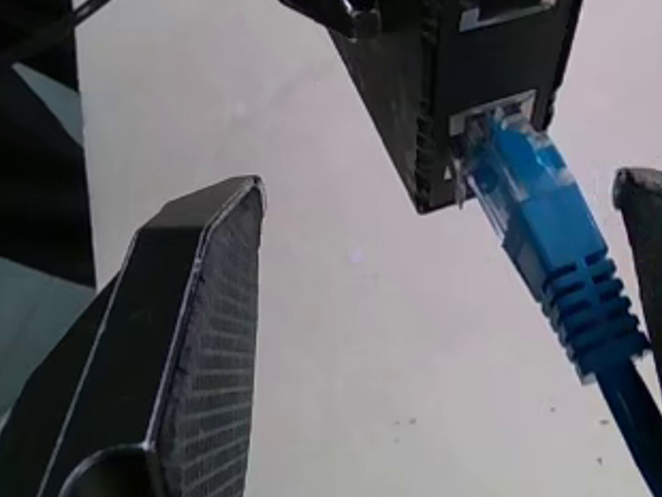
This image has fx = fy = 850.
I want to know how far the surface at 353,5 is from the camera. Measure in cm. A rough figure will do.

10 centimetres

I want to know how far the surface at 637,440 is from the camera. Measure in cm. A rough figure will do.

9 centimetres

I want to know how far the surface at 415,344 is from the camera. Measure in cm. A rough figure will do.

23 centimetres

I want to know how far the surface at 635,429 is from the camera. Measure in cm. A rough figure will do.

9 centimetres

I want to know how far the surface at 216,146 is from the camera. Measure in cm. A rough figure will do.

29 centimetres

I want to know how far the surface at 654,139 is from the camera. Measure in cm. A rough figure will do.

23 centimetres

